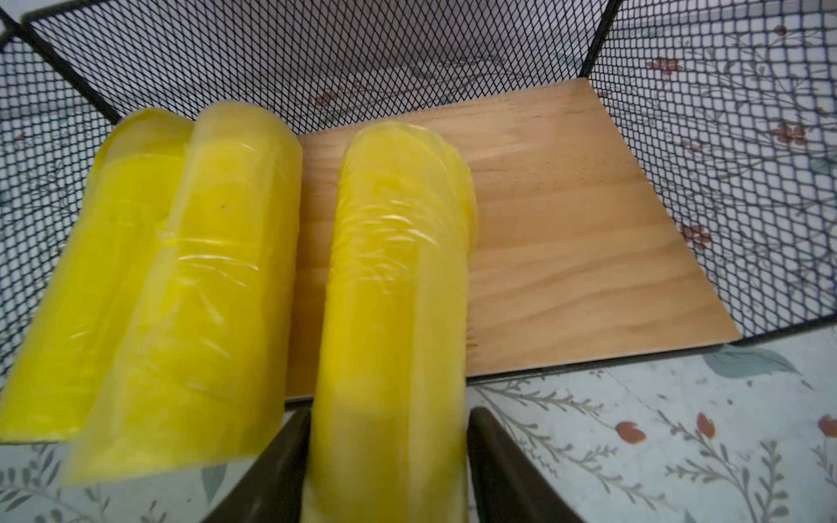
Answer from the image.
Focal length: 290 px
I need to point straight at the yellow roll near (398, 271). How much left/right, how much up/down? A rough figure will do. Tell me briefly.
Shift it 0 inches left and 2 inches up.

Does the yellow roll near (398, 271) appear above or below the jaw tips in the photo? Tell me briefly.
In the photo, the yellow roll near (398, 271) is above the jaw tips.

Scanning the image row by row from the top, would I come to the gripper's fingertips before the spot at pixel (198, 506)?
Yes.

